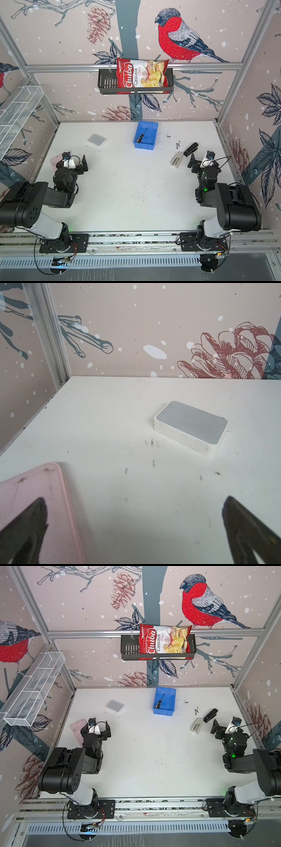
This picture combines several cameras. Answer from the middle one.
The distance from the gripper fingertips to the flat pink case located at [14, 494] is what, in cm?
It measures 16.3 cm.
